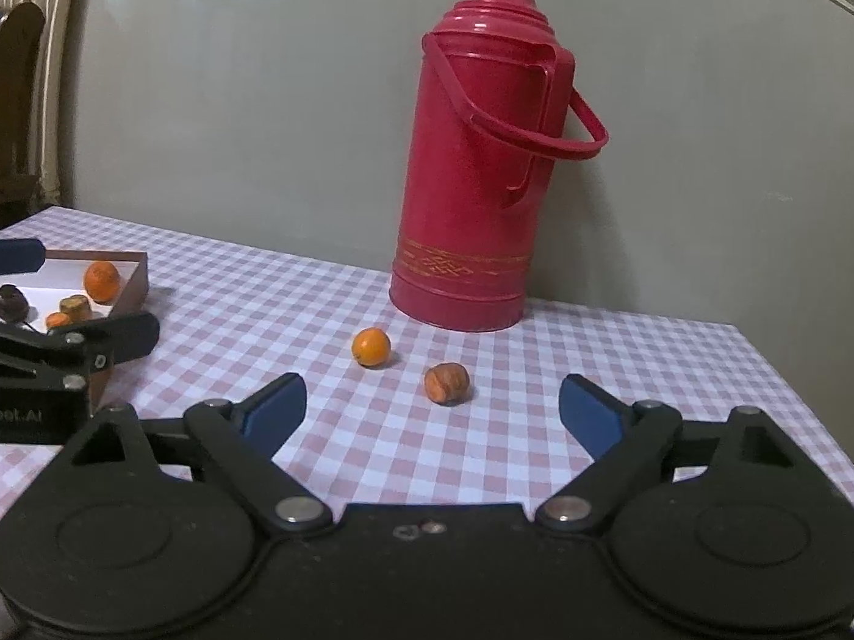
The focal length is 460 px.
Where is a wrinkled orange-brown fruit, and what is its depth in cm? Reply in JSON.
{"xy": [446, 383], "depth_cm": 32.9}
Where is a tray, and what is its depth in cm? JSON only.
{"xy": [132, 284], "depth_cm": 35.1}
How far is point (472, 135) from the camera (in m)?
0.394
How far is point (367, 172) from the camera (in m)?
0.577
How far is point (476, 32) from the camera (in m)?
0.370
